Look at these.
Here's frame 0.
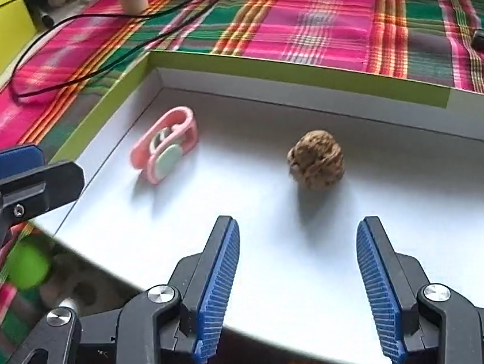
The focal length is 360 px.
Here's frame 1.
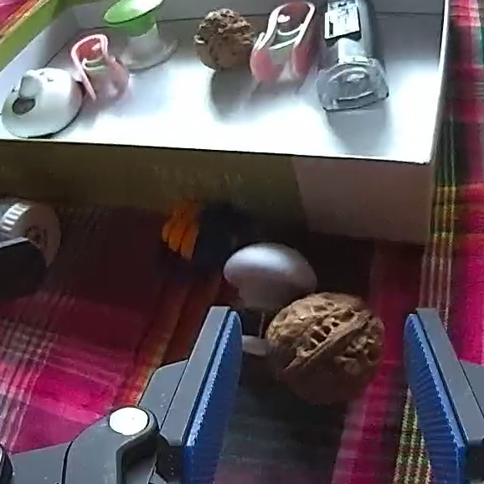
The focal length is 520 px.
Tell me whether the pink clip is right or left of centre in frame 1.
left
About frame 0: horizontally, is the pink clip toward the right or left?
left
